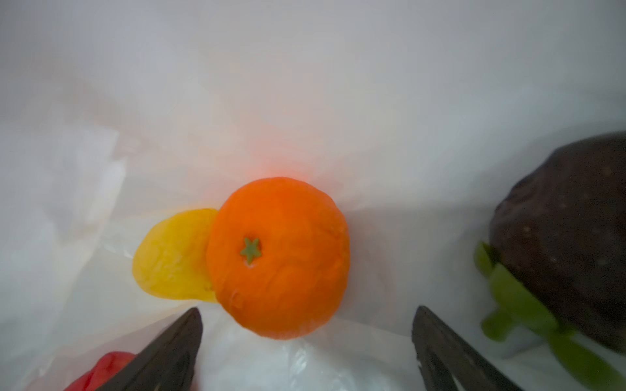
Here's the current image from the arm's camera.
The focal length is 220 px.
is the camera less than 12 inches away from pixel column 292, row 360
1) Yes
2) No

1)

Pixel column 49, row 378 or pixel column 494, row 172, which one's closer?
1) pixel column 494, row 172
2) pixel column 49, row 378

1)

I need to know if pixel column 453, row 327 is closer than 6 inches to the camera.
1) Yes
2) No

1)

Depth to pixel column 247, row 254, please.
1) 3.8 inches
2) 2.5 inches

1)

How far away does pixel column 491, row 329 sit from the point where this was shot?
1) 3.8 inches
2) 6.1 inches

1)

Depth reading at pixel column 493, row 230?
1) 8.6 inches
2) 4.0 inches

2)

